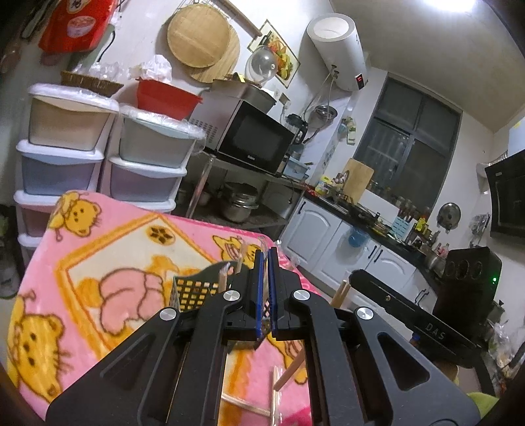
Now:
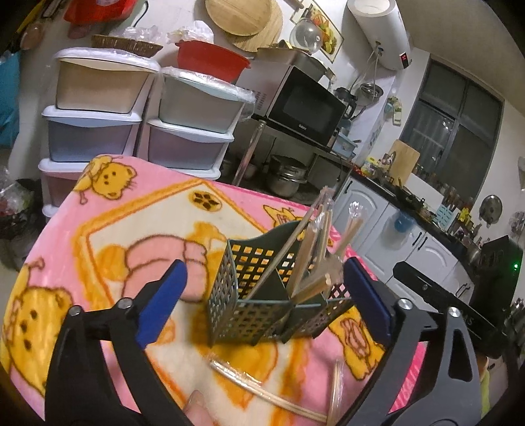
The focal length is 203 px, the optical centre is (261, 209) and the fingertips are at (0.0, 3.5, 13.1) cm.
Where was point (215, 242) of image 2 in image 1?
[170, 272]
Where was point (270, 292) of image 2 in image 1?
[211, 313]
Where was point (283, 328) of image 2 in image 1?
[226, 342]
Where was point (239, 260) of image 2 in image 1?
[184, 290]
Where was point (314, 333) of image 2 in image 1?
[255, 345]
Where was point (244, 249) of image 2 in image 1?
[187, 283]
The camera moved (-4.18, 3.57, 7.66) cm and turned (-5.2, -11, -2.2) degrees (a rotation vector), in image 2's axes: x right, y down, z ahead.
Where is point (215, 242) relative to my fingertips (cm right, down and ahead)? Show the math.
Same point in image 1: (170, 272)
Lens distortion: too large to triangulate
Estimated depth ~ 38.3 cm
Right of the camera ~ -9.0 cm
Down from the camera ~ 6.4 cm
Offset = (right, down, depth) - fingertips = (-9.0, 6.4, 38.3) - (0.0, 3.5, 13.1) = (-9.0, 2.9, 25.2) cm
Between the fingers? no
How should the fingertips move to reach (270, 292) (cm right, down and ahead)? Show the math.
Same point in image 1: (211, 313)
Lens distortion: too large to triangulate
Estimated depth ~ 22.6 cm
Right of the camera ~ 1.0 cm
Down from the camera ~ 9.9 cm
Offset = (right, down, depth) - fingertips = (1.0, 9.9, 22.6) - (0.0, 3.5, 13.1) = (1.0, 6.4, 9.5) cm
Between the fingers? no
